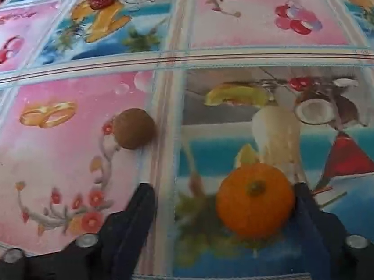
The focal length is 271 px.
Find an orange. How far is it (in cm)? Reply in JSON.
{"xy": [254, 199], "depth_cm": 9.8}
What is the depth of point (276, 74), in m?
0.171
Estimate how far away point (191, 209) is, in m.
0.123
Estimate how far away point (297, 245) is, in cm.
11.0
